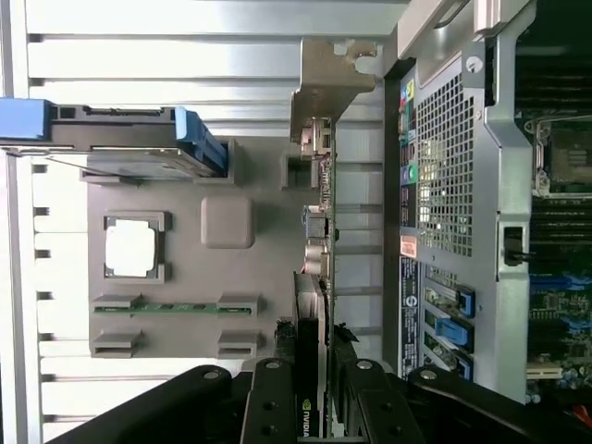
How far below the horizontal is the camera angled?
88°

